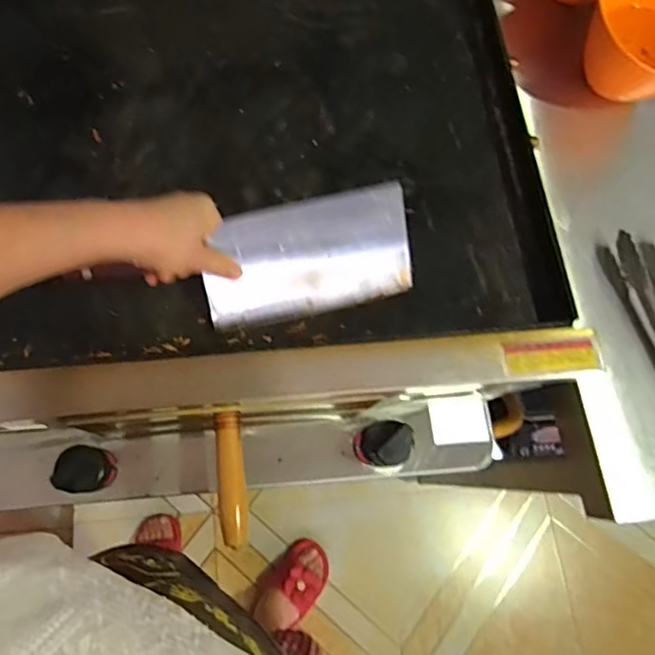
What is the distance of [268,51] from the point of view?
0.59 meters

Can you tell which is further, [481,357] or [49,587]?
[481,357]

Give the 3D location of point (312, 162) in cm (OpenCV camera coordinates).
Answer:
(-1.7, -17.4, 57.0)

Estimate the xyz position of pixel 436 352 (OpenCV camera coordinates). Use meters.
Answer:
(0.094, 0.021, 0.517)

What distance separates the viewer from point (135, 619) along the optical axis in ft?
0.90

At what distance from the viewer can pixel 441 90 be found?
0.61 meters

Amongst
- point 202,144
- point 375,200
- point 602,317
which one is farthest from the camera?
point 602,317

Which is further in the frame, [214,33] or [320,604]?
[320,604]

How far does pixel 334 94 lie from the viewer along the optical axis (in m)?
0.59

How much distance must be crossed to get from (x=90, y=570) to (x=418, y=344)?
1.073ft

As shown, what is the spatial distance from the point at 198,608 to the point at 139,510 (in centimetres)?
88.8

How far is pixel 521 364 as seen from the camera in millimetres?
509

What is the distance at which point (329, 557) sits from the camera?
50.38 inches

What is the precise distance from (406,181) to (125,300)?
30.6cm

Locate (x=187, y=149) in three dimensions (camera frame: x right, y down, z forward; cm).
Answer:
(-14.8, -18.8, 55.6)

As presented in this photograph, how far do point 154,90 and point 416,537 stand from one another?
1.12 m

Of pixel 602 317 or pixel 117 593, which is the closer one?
pixel 117 593

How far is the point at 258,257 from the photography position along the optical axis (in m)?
0.49

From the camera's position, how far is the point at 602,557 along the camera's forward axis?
4.521 feet

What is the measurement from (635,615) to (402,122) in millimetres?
1286

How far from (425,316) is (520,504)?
3.243 feet

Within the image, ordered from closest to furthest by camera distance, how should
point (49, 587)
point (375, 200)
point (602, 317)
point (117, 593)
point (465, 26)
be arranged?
point (49, 587) → point (117, 593) → point (375, 200) → point (465, 26) → point (602, 317)

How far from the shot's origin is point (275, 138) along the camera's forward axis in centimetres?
57.1
